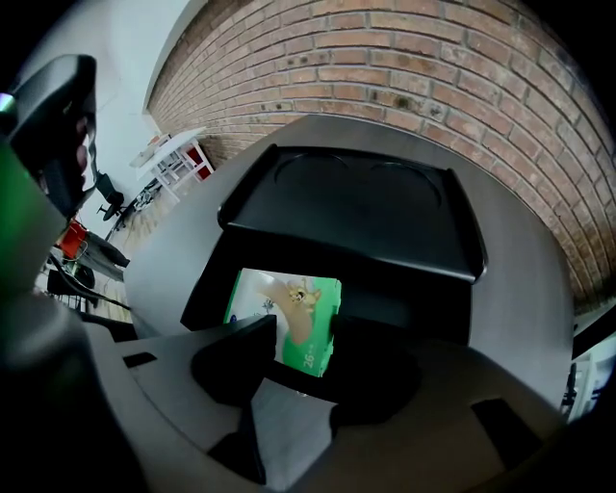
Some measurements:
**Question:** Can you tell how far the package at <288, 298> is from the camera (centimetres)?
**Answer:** 10.9 cm.

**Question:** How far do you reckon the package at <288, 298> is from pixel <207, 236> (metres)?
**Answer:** That's roughly 0.190 m.

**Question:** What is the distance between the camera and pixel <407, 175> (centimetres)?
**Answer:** Roughly 13.6 cm from the viewpoint.

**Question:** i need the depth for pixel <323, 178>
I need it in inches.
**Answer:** Its depth is about 5.7 in.

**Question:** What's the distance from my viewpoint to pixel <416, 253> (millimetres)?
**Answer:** The depth is 97 mm.

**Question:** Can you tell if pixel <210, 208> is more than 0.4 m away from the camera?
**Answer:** No

